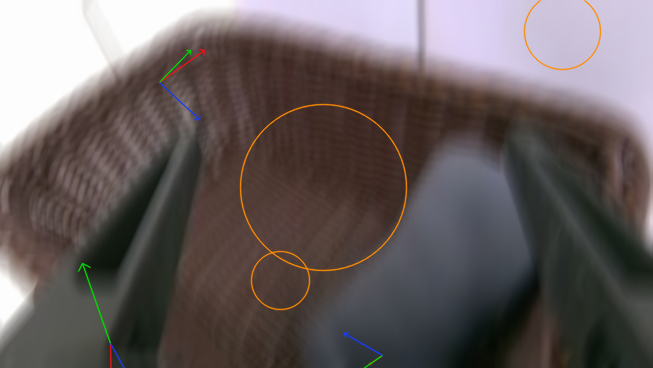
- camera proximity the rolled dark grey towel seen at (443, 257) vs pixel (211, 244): The rolled dark grey towel seen at (443, 257).
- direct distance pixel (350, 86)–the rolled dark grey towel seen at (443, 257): 4.6 inches.
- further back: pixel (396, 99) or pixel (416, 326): Pixel (396, 99).
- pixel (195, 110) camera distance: 13.3 inches.
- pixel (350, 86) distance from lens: 10.6 inches.
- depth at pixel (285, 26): 11.8 inches.
